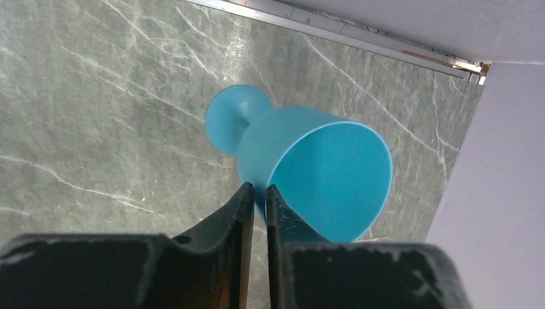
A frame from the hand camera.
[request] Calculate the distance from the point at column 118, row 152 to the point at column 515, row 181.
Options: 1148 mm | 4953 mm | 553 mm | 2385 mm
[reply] 553 mm
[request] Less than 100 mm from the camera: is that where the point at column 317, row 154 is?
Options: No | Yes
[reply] No
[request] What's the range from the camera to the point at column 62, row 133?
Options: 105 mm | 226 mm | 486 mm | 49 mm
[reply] 226 mm
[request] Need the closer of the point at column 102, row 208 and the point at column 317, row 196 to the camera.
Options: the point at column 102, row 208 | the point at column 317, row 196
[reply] the point at column 317, row 196
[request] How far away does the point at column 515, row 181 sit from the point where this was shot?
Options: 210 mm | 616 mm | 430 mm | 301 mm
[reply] 430 mm
